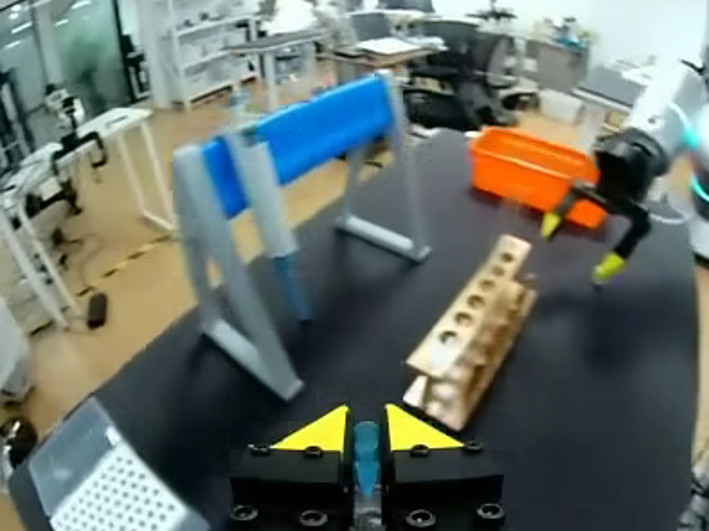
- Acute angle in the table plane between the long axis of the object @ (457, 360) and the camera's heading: 41°
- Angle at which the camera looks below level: 42°
